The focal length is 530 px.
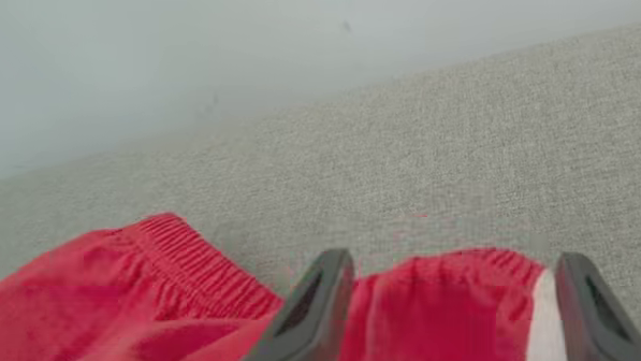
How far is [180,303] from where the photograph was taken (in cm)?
18.7

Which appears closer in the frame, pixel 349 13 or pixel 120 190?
pixel 120 190

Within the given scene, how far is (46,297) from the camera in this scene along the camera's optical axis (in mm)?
204

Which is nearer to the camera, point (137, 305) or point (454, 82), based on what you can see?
point (137, 305)

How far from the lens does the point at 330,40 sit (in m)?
0.531

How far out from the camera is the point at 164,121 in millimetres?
645

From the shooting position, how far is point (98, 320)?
20.0 cm

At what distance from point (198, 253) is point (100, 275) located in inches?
1.27

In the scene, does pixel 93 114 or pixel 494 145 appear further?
pixel 93 114

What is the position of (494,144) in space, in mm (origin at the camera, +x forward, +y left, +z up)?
(209, -70, 15)

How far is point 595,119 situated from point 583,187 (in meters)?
0.039

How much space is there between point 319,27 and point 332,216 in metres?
0.345

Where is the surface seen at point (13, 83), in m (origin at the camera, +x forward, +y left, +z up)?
(0.637, 0.310, 0.100)

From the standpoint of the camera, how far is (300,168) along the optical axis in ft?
0.831

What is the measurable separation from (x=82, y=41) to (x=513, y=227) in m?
0.520

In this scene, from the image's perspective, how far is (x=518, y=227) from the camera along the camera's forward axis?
0.574ft

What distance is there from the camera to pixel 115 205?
300 mm
